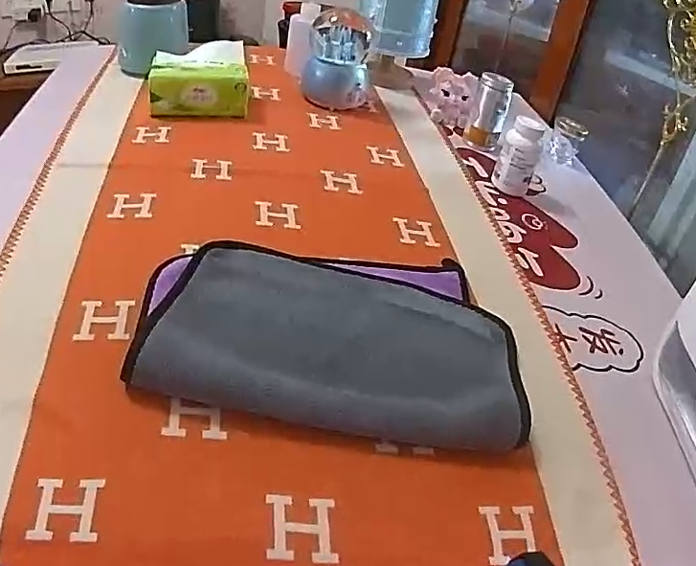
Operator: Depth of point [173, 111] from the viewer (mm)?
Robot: roughly 759 millimeters
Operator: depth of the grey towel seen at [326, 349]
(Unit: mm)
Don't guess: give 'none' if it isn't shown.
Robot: roughly 454 millimeters
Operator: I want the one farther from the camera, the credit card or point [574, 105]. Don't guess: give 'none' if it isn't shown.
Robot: none
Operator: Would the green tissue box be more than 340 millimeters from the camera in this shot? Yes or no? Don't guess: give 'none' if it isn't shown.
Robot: yes
